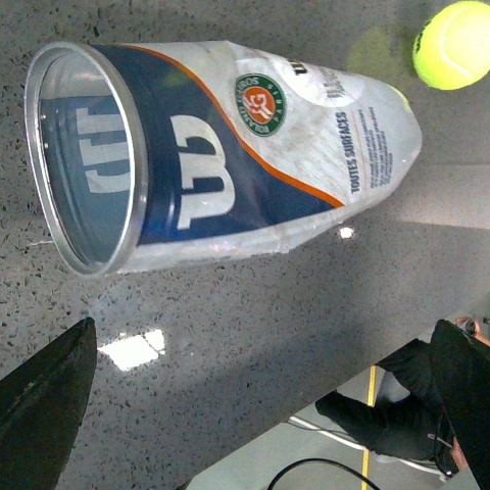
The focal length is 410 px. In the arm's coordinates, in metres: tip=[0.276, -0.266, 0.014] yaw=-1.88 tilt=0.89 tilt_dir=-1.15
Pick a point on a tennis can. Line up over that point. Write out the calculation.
Tennis can: pixel (223, 153)
Where the gripper would land: (73, 298)
Offset right in the image ≈ 0.012 m
Offset up in the image ≈ 0.053 m
Image right, in the arm's axes = (cos(yaw), sin(yaw)) = (cos(-1.88), sin(-1.88)) = (-0.304, -0.953)
Image up, in the arm's axes = (-sin(yaw), cos(yaw)) = (0.953, -0.304)
Move = offset right × image right + offset up × image up = 0.012 × (-0.304, -0.953) + 0.053 × (0.953, -0.304) = (0.047, -0.028) m
New position = tip + move = (0.276, -0.266) + (0.047, -0.028) = (0.323, -0.294) m
Length of the move = √(0.047² + (-0.028)²) = 0.055 m
Lined up before the move (within 0.02 m)? 0.055 ≥ 0.02, so no
